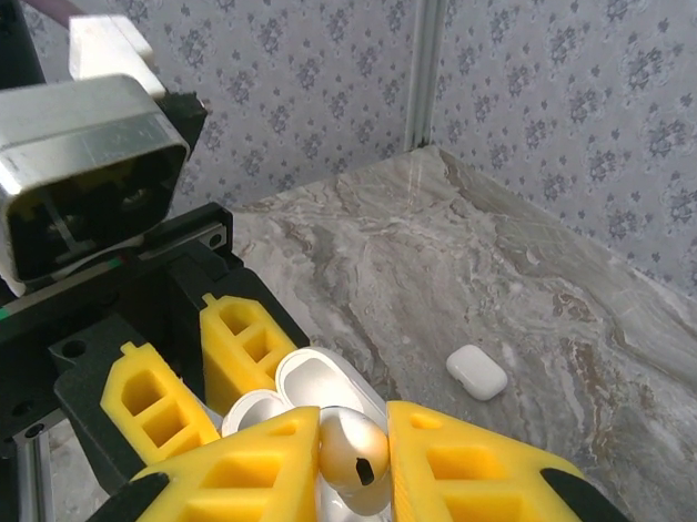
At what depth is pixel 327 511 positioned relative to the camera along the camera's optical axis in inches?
4.15

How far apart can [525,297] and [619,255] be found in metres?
0.194

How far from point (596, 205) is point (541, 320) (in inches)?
8.96

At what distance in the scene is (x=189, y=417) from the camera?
0.375 feet

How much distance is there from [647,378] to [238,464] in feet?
1.699

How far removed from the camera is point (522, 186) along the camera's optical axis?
728 mm

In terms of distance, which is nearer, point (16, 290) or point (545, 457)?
point (545, 457)

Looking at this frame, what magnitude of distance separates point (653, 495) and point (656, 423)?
7.6 cm

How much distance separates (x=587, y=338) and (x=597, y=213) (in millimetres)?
225

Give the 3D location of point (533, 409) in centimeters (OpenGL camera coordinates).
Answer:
(18.4, -14.8, -43.0)

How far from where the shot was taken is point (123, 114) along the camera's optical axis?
9.4cm

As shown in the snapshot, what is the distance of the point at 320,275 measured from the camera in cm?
57.5

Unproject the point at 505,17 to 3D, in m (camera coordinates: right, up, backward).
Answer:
(0.236, 0.367, -0.643)

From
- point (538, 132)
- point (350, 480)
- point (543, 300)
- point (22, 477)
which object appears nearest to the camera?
point (350, 480)

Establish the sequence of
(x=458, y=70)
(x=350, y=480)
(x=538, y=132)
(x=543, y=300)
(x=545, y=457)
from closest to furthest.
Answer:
(x=545, y=457) < (x=350, y=480) < (x=543, y=300) < (x=538, y=132) < (x=458, y=70)

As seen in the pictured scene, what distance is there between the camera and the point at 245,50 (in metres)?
0.629

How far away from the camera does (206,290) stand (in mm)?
142

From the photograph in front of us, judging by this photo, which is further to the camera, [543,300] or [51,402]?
[543,300]

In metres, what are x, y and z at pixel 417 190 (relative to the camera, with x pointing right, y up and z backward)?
(0.117, 0.120, -0.732)

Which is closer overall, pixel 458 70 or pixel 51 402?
pixel 51 402

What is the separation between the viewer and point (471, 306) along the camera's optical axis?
20.99 inches

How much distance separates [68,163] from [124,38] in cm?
6.6

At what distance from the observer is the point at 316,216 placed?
0.674 m
